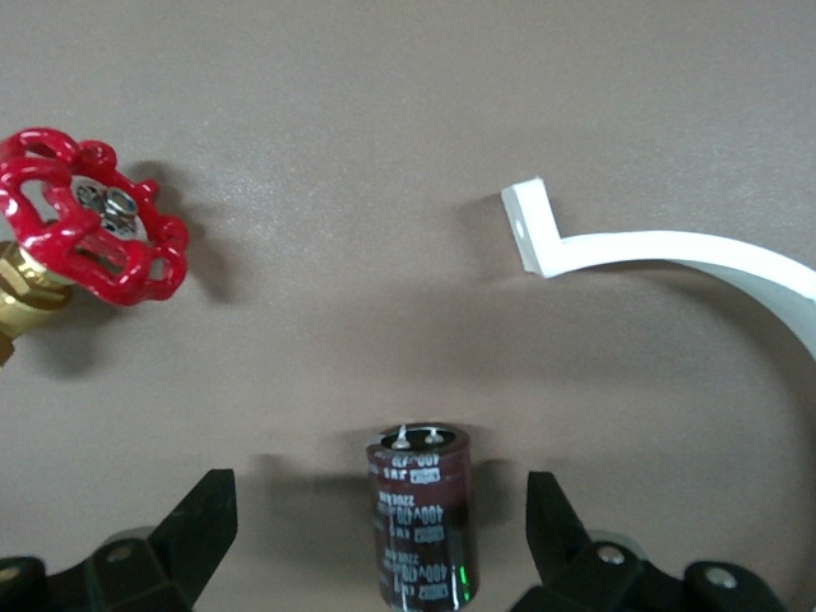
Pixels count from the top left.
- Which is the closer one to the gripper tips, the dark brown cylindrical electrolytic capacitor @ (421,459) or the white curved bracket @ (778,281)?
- the dark brown cylindrical electrolytic capacitor
